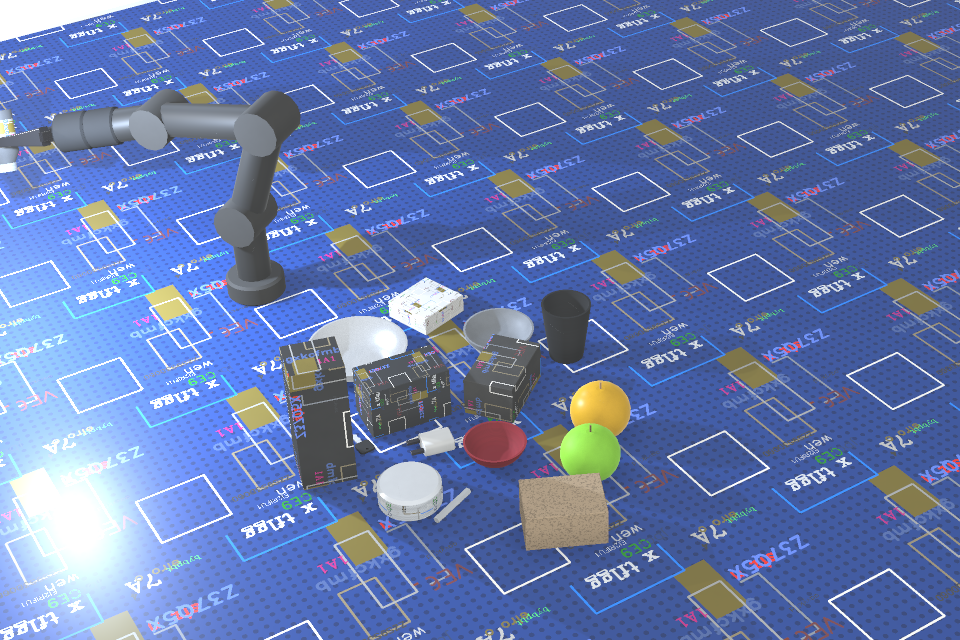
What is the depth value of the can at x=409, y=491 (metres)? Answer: around 1.98 metres
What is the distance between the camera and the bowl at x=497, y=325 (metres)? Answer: around 2.32 metres
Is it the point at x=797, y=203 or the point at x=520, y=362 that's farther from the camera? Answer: the point at x=797, y=203
